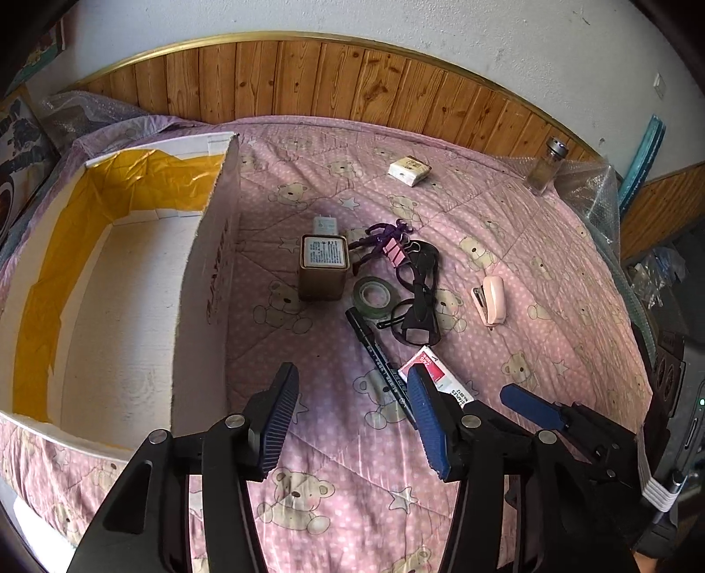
Subtracting the depth of point (189, 330) from that of point (563, 227) gives 41 cm.
Subtracting the depth of point (439, 454) from that of point (503, 88) gives 37 cm.
Subtracting the depth of point (365, 361) from that of point (580, 257) gives 23 cm.
Point (371, 362) sits 25 cm from the camera.
Point (189, 330) and point (563, 227) are 80 cm apart.
The 3D distance between point (580, 257) and point (503, 88) comes to 46 cm.
From point (371, 362) to point (439, 454) it is 19 cm.
